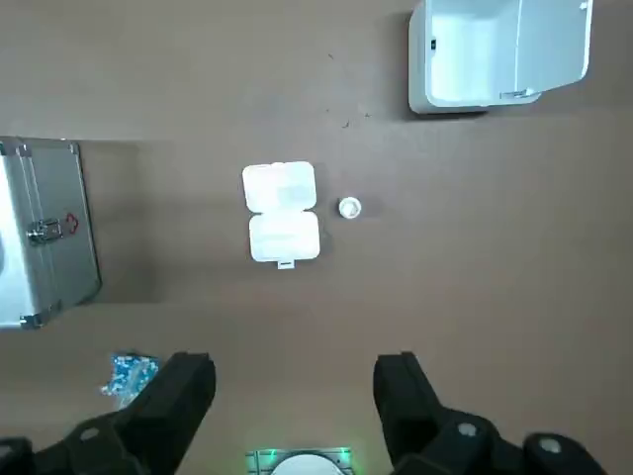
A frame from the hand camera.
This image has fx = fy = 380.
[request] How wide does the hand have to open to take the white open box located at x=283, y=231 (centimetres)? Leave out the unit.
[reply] 10.0
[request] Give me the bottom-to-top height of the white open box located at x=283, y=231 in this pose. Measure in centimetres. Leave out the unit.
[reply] 2.5
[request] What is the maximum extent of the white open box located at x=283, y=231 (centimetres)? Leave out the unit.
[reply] 16.3
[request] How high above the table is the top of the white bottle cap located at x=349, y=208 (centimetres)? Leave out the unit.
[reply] 4.7
